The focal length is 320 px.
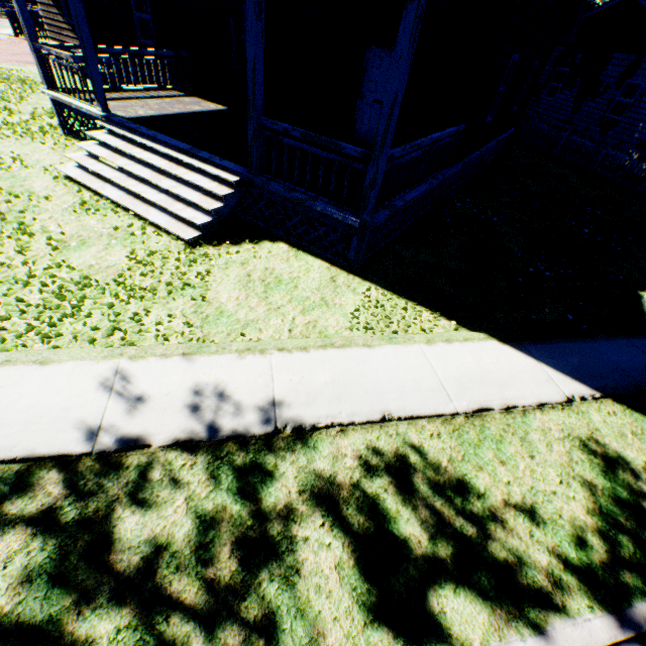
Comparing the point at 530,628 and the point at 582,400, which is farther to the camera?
the point at 582,400

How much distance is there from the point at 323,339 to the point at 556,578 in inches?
134

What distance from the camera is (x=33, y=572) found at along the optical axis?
7.92 feet

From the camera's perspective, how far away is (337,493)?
3.13m

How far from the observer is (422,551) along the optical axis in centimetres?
286

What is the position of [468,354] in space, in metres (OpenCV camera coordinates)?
(2.18, 0.48, 4.83)

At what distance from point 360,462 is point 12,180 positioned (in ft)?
30.4

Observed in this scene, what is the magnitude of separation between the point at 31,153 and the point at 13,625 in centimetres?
1028

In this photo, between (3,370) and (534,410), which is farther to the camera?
(534,410)

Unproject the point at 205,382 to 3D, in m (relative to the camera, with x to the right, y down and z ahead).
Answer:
(-1.40, 0.70, 3.85)

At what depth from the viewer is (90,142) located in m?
7.75

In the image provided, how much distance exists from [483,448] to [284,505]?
233 cm

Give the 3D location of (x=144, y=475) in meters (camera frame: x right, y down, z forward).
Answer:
(-1.66, 1.42, 3.00)

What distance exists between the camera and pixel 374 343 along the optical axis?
4.71 m

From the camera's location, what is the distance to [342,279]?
19.7ft

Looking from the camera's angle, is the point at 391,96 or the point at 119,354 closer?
the point at 119,354

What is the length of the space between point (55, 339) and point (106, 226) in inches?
120

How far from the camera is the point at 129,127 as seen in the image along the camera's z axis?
751 cm

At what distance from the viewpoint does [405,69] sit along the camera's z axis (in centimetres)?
412

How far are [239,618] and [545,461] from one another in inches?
136

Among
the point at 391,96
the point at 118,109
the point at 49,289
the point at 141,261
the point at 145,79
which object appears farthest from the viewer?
the point at 145,79

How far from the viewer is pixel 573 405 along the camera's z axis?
14.4 feet

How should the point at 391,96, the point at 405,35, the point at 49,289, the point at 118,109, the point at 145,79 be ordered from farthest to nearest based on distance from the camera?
1. the point at 145,79
2. the point at 118,109
3. the point at 49,289
4. the point at 391,96
5. the point at 405,35
